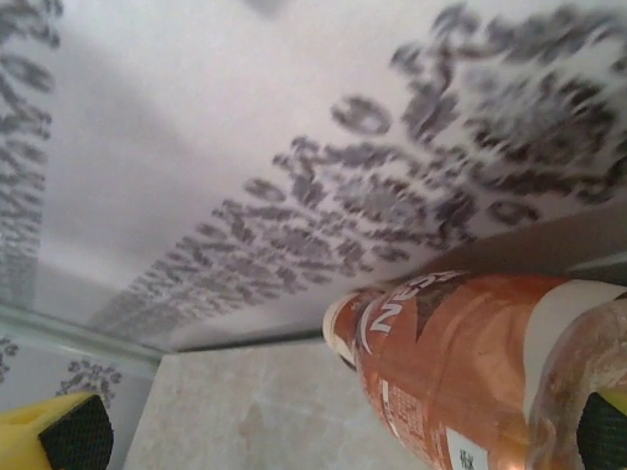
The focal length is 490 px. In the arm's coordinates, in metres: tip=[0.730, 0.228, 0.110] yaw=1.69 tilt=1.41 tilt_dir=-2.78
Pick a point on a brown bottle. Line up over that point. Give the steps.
Brown bottle: at (480, 368)
Going straight down, the gripper lands at: (471, 457)
Offset right in the picture ≈ 0.009 m
Offset up in the picture ≈ 0.017 m
Picture right, in the arm's axes = (cos(yaw), sin(yaw)) = (cos(1.69), sin(1.69)) = (-0.119, 0.993)
Picture up, in the arm's axes = (-sin(yaw), cos(yaw)) = (-0.993, -0.119)
Move = offset right · picture right + offset up · picture up = 0.009 · (-0.119, 0.993) + 0.017 · (-0.993, -0.119) = (-0.018, 0.007) m
New position = tip + move = (0.730, 0.228) + (-0.018, 0.007) = (0.712, 0.235) m
Distance to move = √((-0.018)² + 0.007²) = 0.019 m
Lined up before moving (within 0.02 m)? 0.019 < 0.02, so yes
